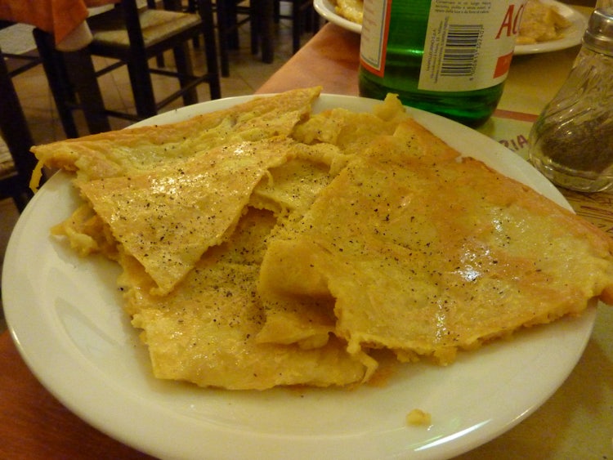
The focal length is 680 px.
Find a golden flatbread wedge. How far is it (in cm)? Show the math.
Pixel: (176, 136)
Endpoints: (42, 163), (316, 97)
Size in pixels = √((316 − 42)² + (163 − 97)²) = 282 px
True size ≈ 15.0 cm
Depth = focal length × true size ÷ size in pixels = 680 × 15.0 ÷ 282 = 36.2 cm
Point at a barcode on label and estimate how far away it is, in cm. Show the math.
Pixel: (461, 50)
Endpoints: (453, 76), (470, 24)
Size in pixels = √((470 − 453)² + (76 − 24)²) = 55 px
True size ≈ 2.9 cm
Depth = focal length × true size ÷ size in pixels = 680 × 2.9 ÷ 55 = 35.9 cm
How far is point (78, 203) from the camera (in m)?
0.33
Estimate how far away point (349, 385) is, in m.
0.27
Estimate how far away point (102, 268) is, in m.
0.31
